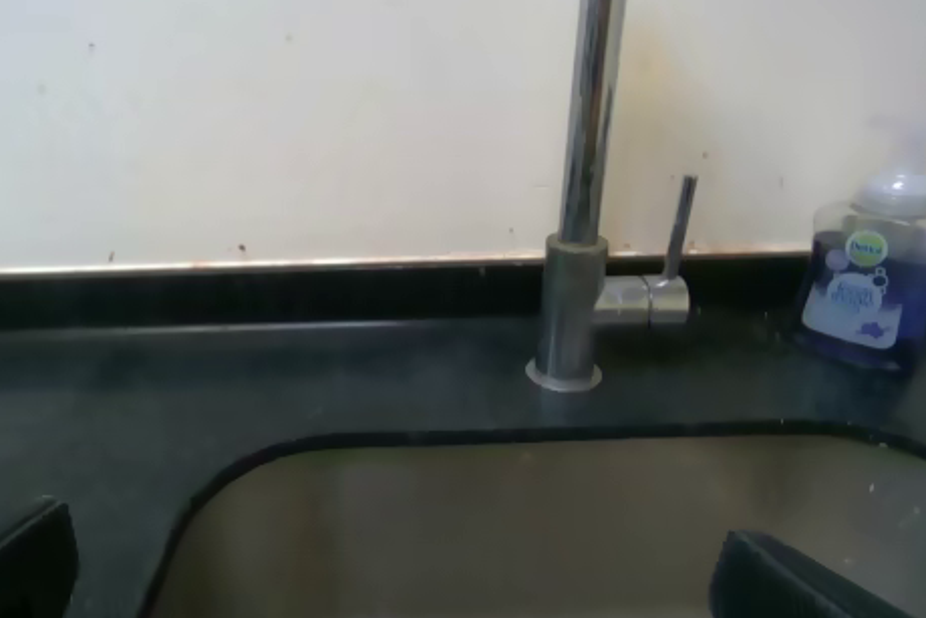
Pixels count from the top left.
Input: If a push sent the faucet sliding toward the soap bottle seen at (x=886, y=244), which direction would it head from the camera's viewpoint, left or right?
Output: right
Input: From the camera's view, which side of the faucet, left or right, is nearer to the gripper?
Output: left
